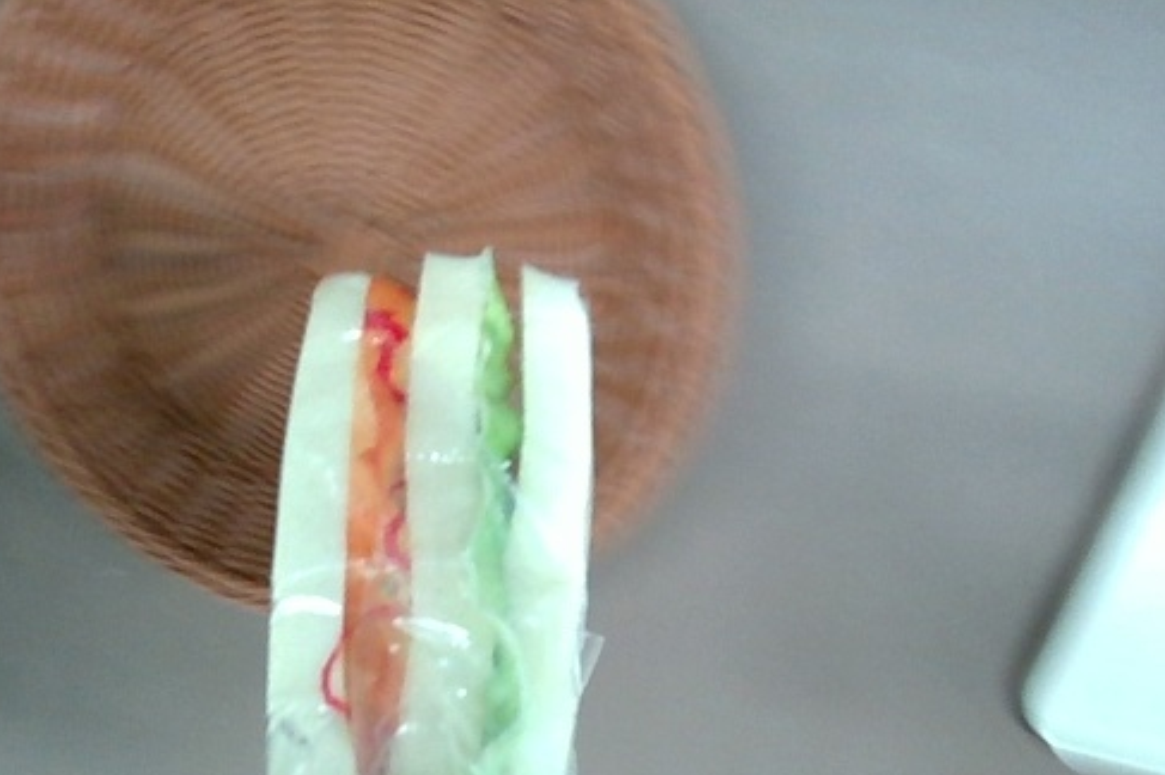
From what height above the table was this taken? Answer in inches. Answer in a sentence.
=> It's 15.7 inches up.
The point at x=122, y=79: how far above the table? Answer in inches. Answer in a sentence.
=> Its height is 0.8 inches.
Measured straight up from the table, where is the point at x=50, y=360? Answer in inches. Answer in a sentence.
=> Its height is 1.5 inches.
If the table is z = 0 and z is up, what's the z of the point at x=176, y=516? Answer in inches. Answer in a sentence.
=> It's 1.6 inches up.
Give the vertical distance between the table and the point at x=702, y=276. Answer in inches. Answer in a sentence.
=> Its height is 2.1 inches.
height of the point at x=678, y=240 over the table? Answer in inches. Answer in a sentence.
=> Its height is 1.8 inches.
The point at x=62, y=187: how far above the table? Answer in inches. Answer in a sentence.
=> Its height is 1.0 inches.
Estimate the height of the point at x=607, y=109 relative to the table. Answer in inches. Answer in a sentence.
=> It's 1.0 inches up.
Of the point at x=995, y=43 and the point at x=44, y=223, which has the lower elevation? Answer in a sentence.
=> It's the point at x=995, y=43.
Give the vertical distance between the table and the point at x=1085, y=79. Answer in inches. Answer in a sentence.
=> Its height is 0.0 inches.
